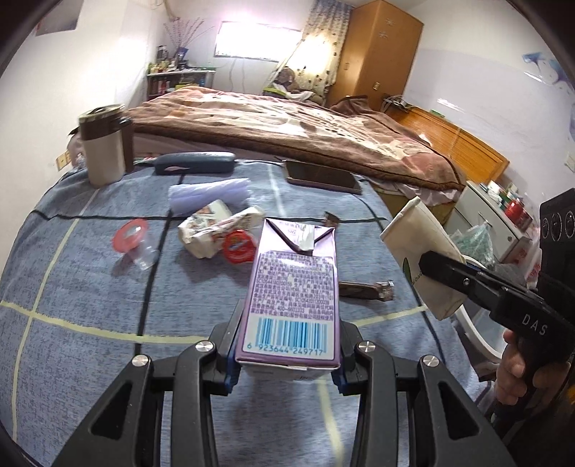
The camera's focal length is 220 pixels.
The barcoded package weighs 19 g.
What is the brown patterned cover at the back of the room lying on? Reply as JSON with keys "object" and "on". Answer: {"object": "brown patterned cover", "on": "bed"}
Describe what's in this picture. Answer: A bedroom with assorted items on a blue-grey cloth with yellow stripes, a purple and white barcoded package near the black gripper jaws, a bed behind, and a hand holding a black device at the right.
Distance from camera: which is greater, the bed at (x=288, y=121) or the crumpled white wrapper at (x=212, y=229)? Tell me briefly. Answer: Farther: the bed
Say the depth of the point at (x=401, y=100). Tell me briefly. Answer: Roughly 1508 millimeters from the viewpoint.
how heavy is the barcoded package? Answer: 19 g
If I drew a straight line from the point at (x=367, y=289) to the bed at (x=288, y=121), how long would it be? Tell me briefly. Answer: Best guess: 1003 millimeters.
If you measured straight from the purple drink carton at (x=295, y=287) to the point at (x=341, y=326) with a ruler, what would you get? Tell me briefly. Answer: Roughly 29 millimeters.
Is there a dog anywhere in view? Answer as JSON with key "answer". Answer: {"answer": "no"}
